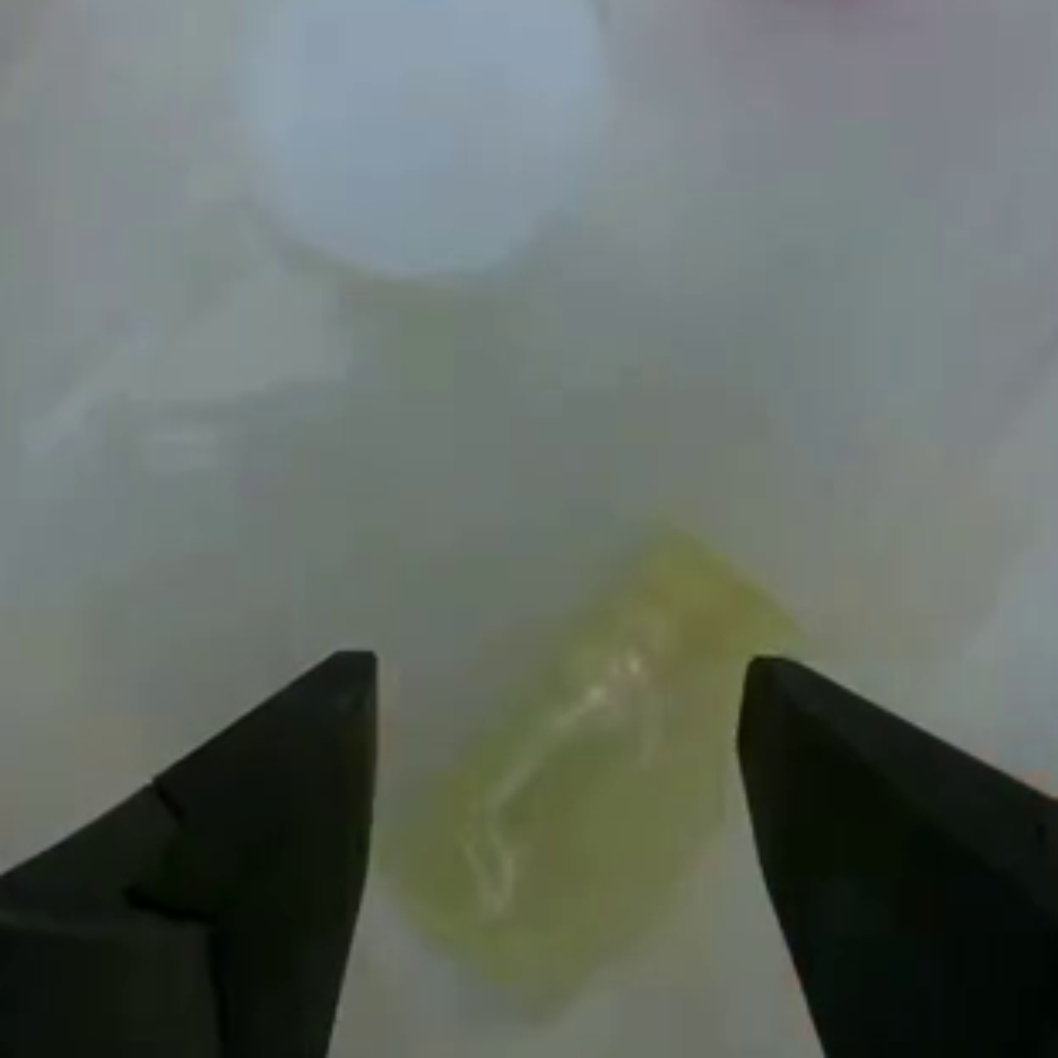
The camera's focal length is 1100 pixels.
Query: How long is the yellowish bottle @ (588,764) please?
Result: 6.8cm.
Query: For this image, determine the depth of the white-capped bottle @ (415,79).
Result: 13.2cm.
